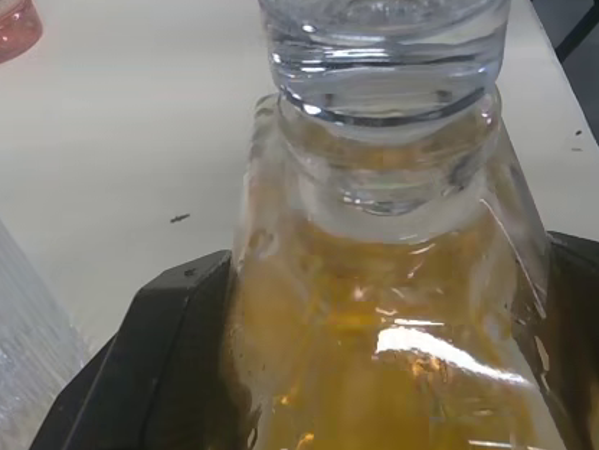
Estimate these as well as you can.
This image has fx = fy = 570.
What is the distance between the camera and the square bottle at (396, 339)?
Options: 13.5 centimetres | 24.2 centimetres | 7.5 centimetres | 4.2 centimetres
7.5 centimetres

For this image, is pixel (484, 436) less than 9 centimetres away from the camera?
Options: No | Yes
Yes

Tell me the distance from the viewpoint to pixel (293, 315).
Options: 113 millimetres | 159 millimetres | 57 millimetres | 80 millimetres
80 millimetres

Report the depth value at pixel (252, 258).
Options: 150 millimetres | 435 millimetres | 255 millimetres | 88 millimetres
88 millimetres

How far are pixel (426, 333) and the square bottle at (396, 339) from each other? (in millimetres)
4 millimetres

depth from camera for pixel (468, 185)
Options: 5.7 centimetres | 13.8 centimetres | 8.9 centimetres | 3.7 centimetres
8.9 centimetres

